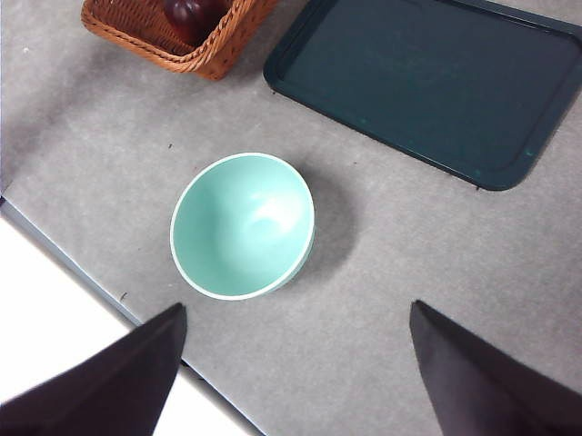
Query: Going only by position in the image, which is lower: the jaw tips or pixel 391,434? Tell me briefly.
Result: Pixel 391,434 is lower in the image.
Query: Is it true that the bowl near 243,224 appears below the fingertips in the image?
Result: No.
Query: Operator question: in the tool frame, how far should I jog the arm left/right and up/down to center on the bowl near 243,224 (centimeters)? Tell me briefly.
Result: The gripper should go 5.1cm left and 7.0cm down.
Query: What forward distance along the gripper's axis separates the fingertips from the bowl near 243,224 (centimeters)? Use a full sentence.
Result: The forward offset of the bowl near 243,224 from the gripper's fingertips along the gripper's pointing direction is 24.1cm.
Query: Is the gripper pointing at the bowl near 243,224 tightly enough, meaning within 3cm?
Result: no
